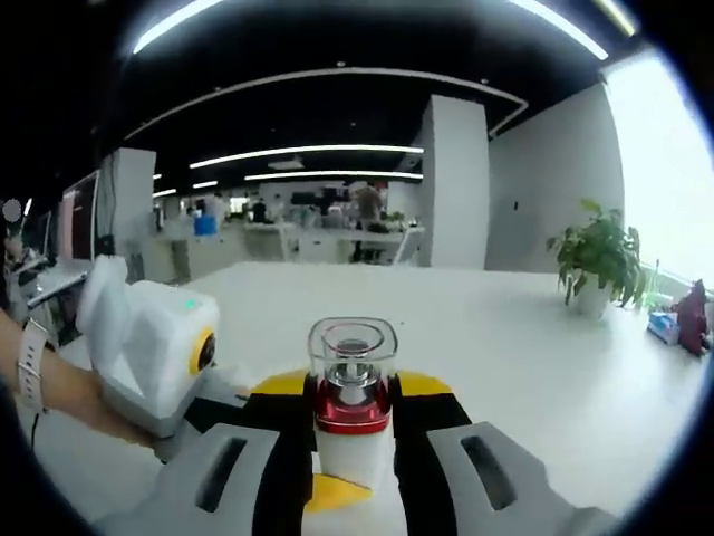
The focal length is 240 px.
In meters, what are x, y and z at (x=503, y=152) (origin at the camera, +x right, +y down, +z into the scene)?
(2.300, -1.780, 2.748)

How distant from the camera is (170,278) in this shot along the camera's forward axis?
9.152 ft

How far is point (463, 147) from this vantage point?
2.32 m

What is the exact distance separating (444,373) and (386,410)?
27.4cm

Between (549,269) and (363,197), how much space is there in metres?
3.32

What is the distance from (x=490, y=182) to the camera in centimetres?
317.7

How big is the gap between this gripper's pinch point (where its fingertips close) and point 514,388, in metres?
0.28

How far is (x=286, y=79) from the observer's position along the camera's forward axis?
6.944 feet

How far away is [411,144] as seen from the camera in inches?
168.94

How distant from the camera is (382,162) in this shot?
487.3 centimetres

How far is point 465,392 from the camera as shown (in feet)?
0.87

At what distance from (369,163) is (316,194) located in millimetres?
1386

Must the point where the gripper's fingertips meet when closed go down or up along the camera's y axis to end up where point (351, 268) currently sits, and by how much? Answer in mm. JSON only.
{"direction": "up", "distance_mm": 58}

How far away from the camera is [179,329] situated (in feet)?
0.26

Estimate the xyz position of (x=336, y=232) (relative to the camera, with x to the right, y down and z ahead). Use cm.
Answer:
(-20.3, -44.5, 287.8)

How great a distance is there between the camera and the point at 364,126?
366.2 centimetres

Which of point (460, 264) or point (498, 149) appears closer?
point (460, 264)

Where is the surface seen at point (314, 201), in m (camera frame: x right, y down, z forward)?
(-0.864, -1.504, 5.077)

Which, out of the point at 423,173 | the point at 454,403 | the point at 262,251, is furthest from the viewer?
the point at 423,173

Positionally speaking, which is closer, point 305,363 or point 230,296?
point 305,363

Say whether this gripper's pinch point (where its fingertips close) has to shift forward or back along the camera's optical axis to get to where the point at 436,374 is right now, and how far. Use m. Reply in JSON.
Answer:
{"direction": "forward", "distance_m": 0.183}

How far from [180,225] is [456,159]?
146.11 inches

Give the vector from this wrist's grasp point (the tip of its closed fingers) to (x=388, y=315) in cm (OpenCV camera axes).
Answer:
(7.1, 5.1, 40.5)

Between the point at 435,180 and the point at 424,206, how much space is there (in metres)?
0.47

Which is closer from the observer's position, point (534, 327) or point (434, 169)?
point (534, 327)

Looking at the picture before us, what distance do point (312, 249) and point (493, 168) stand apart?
122.49 inches

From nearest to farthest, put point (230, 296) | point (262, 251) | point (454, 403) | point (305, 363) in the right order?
point (454, 403)
point (305, 363)
point (230, 296)
point (262, 251)
